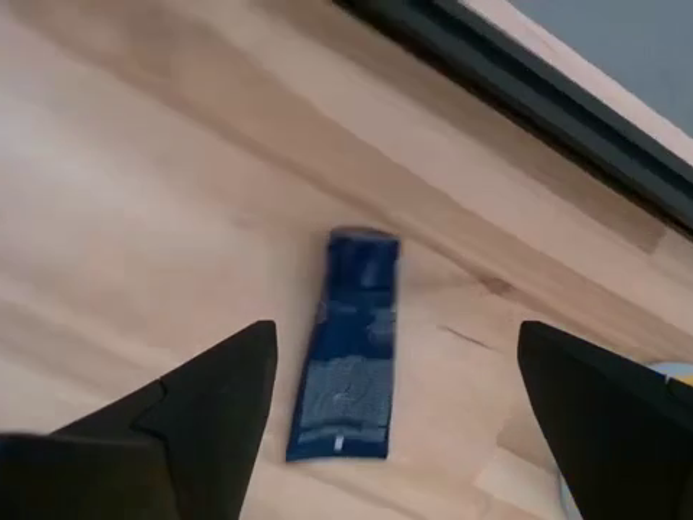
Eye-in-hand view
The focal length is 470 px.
What's the z-distance of the dark blue flat tube at pixel <348, 344> from the camera? [millimetres]
Close to 180 mm.
Which is farther out, the point at <627, 497> or the point at <545, 181>?
It's the point at <545, 181>.
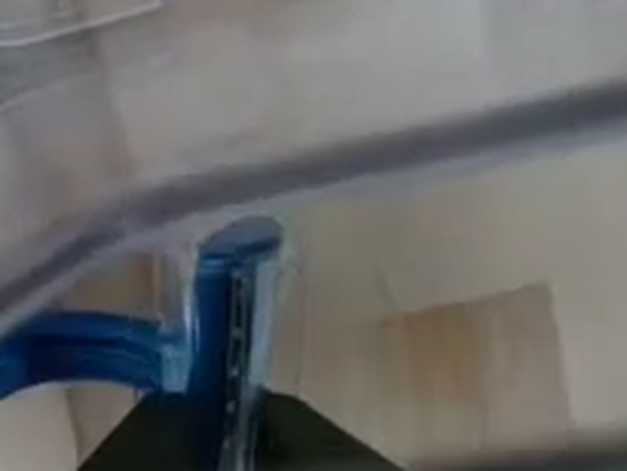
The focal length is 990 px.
What's the z-distance of the blue razor at pixel <65, 353> from the camera? [millimetres]
Close to 116 mm.
